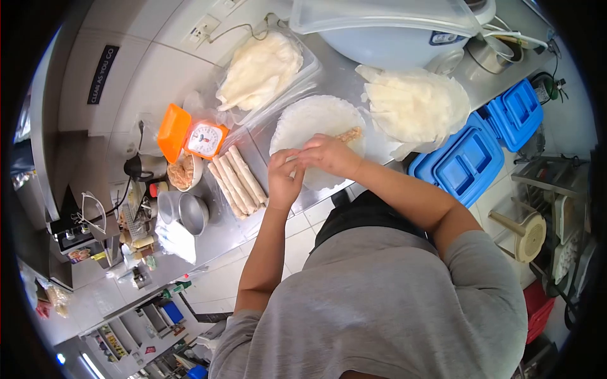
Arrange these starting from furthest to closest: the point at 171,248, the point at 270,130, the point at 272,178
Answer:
the point at 171,248 → the point at 270,130 → the point at 272,178

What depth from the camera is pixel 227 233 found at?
656 mm

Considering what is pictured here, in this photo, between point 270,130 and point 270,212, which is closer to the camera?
point 270,212

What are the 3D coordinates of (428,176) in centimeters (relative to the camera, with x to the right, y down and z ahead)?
(45.9, -6.7, 62.5)

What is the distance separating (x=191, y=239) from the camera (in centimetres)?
74.3

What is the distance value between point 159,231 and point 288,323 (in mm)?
960

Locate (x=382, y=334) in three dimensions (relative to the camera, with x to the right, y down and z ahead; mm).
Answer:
(73, 135, 139)

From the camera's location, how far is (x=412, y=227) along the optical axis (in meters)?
0.329

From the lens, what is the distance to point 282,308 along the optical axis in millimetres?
207

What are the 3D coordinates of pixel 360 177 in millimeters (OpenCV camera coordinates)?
(105, -33, 367)

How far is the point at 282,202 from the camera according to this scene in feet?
1.319

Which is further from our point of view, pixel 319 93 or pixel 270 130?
pixel 270 130

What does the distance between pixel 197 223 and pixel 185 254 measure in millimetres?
330

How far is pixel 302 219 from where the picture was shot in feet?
4.898

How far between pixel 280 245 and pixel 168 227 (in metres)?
0.710

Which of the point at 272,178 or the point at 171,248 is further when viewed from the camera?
the point at 171,248

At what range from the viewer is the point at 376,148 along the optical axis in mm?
442

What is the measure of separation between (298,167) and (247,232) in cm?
33.6

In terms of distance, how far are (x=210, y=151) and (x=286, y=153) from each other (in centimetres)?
33.5

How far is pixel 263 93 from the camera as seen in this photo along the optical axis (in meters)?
0.462

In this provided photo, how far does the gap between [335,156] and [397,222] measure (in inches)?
6.89

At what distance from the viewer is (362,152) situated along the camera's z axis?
45.5cm

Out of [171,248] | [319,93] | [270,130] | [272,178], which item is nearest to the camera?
[272,178]
